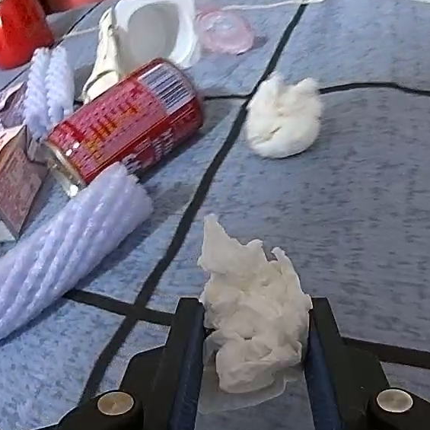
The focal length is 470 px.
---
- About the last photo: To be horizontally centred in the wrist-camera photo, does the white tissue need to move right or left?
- Left.
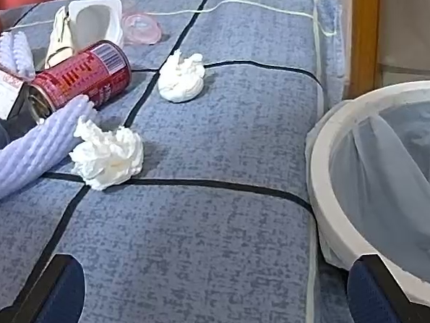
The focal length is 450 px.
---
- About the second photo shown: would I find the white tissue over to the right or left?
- Left.
